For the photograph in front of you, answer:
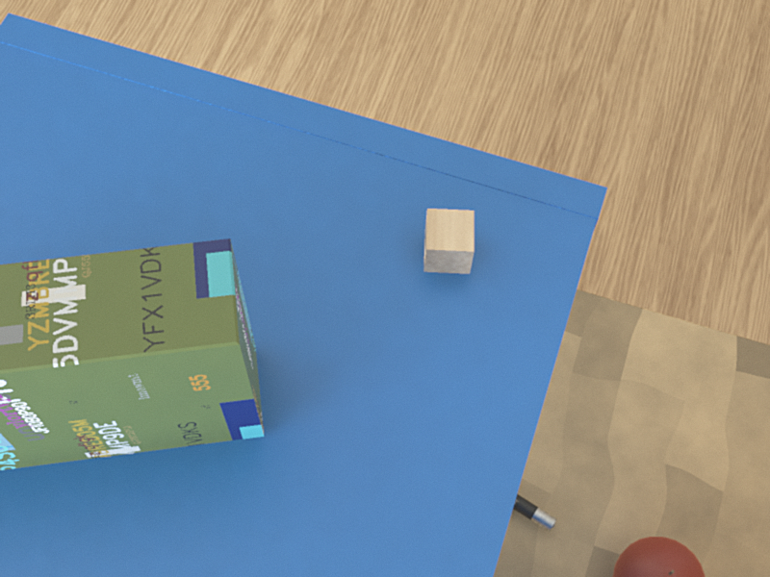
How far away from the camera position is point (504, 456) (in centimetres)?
39.1

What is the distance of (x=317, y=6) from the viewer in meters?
2.074

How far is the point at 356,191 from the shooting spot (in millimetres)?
443

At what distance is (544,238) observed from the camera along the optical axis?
43.4 cm

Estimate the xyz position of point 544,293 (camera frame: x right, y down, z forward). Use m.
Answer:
(0.065, 0.002, 0.422)

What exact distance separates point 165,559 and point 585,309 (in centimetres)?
77.8

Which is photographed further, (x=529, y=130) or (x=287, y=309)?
(x=529, y=130)

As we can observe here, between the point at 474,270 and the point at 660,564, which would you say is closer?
the point at 474,270

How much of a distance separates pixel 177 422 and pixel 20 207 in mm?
134

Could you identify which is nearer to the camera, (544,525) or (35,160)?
(35,160)

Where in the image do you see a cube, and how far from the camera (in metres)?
[449,240], 0.411 metres

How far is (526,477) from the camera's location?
1.005m

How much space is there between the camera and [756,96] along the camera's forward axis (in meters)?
1.990

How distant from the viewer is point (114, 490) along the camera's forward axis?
0.382 m

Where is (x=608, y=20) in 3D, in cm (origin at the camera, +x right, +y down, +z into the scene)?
(44.8, -53.6, 207.0)

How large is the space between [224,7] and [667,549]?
151.6 centimetres

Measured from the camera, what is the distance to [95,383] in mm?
326

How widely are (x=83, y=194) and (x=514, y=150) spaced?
5.068 ft
